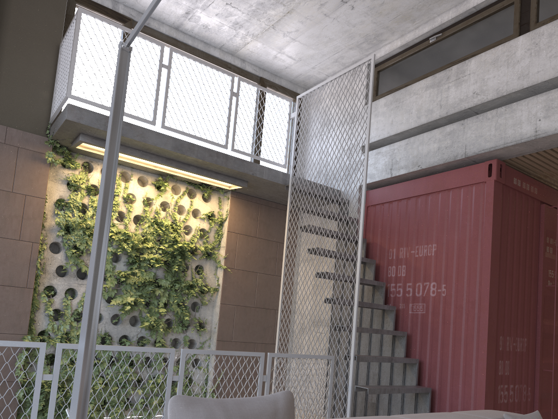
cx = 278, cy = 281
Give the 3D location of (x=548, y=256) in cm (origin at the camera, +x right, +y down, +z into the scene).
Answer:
(317, -29, 562)

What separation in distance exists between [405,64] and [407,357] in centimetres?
377

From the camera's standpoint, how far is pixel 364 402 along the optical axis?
591 centimetres

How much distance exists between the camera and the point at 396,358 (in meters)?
5.16

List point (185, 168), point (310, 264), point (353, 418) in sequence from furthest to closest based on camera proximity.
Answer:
point (310, 264) > point (185, 168) > point (353, 418)

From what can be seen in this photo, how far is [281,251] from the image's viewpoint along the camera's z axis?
7150 mm

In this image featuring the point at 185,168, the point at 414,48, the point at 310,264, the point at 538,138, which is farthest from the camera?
the point at 310,264

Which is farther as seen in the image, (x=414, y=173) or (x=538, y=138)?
(x=414, y=173)

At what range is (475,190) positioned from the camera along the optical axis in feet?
17.0

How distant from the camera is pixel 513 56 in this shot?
4.89 m

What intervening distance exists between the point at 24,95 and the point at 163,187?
69.7 inches

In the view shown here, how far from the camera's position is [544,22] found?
4.74 m

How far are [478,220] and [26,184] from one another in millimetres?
4897

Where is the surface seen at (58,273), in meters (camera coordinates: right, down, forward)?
(-2.62, -0.10, 5.68)

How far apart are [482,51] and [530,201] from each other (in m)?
1.76

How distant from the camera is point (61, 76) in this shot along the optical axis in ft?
16.9

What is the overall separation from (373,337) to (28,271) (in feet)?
13.3

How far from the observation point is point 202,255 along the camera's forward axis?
658cm

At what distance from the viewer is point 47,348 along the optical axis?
5.33 meters

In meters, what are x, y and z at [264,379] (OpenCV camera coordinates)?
(-0.14, 0.92, 4.46)

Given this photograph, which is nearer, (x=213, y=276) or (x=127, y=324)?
(x=127, y=324)

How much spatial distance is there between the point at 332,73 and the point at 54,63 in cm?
387

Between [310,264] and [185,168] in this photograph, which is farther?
[310,264]
